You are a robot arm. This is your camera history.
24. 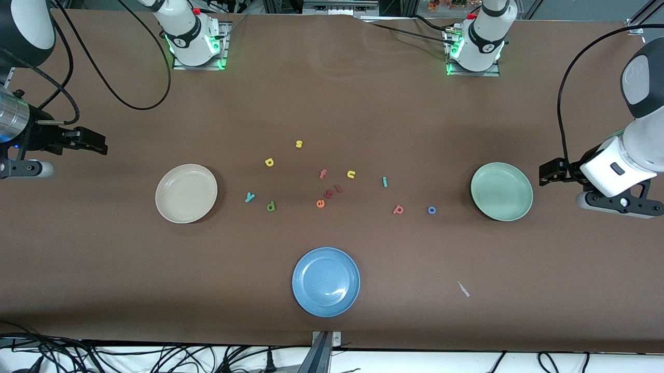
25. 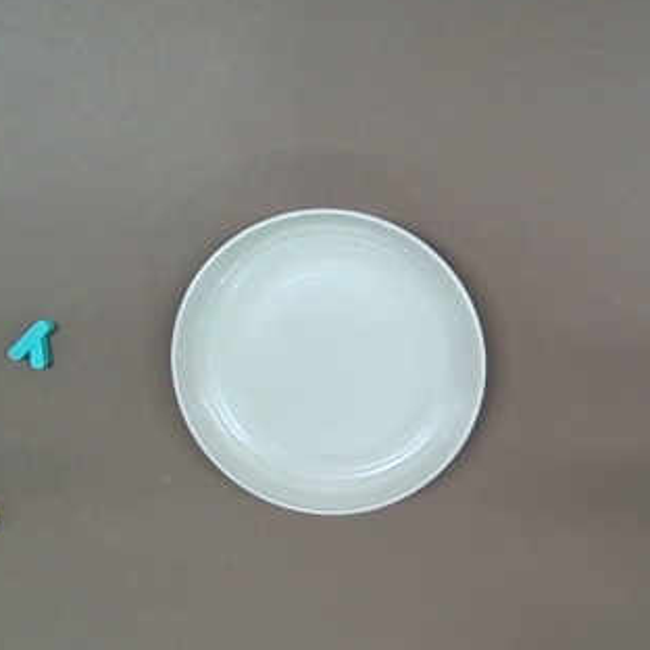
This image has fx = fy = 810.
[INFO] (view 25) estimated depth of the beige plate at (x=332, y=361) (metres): 0.53
